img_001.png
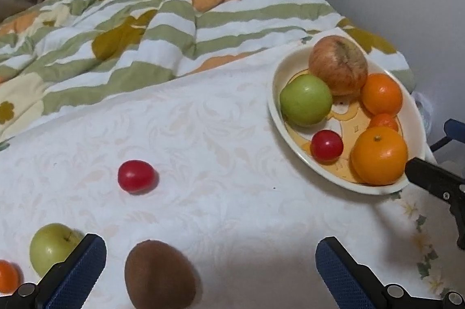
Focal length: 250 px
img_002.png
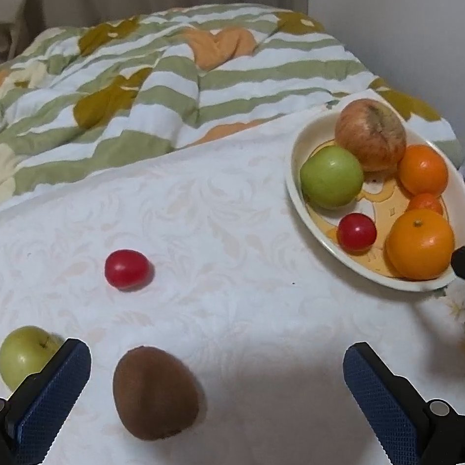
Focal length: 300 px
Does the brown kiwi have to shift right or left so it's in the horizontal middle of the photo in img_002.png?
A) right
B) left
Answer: A) right
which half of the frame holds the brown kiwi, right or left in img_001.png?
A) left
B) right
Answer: A) left
